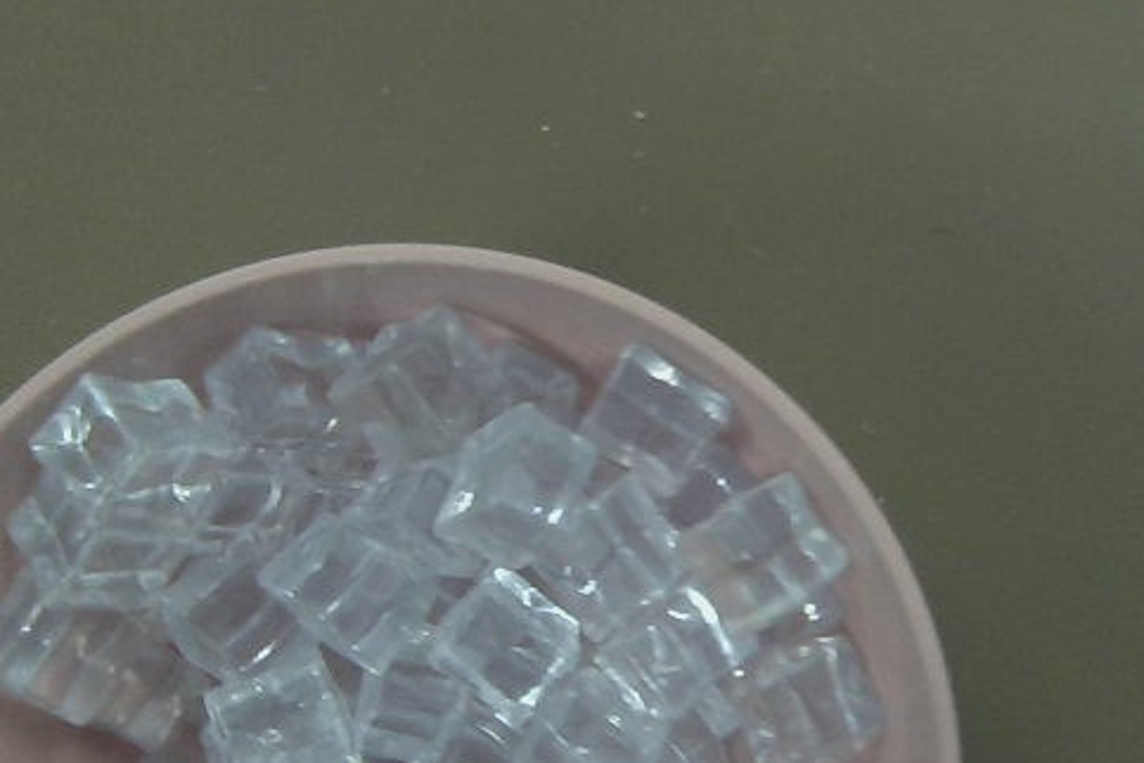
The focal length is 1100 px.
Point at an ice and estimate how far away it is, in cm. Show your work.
Position in the image: (505, 640)
Edge pixels: (457, 602), (552, 681)
Size in pixels = √((552 − 457)² + (681 − 602)²) = 124 px
True size ≈ 2.5 cm
Depth = focal length × true size ÷ size in pixels = 1100 × 2.5 ÷ 124 = 22.2 cm
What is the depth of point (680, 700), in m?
0.223
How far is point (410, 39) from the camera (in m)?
0.292
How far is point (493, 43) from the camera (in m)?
0.292
